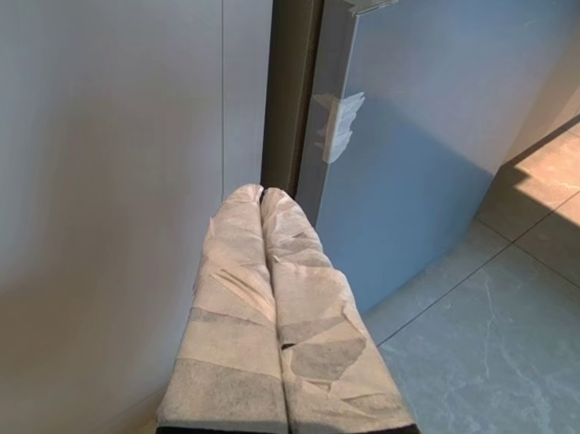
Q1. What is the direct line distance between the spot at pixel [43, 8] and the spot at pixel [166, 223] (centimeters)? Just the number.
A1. 30.8

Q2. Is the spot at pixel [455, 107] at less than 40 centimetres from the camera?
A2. Nope.

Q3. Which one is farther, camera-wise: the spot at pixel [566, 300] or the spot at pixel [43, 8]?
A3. spot at pixel [566, 300]

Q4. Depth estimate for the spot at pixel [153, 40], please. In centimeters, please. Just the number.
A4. 45.4

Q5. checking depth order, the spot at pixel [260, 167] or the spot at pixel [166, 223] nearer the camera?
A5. spot at pixel [166, 223]

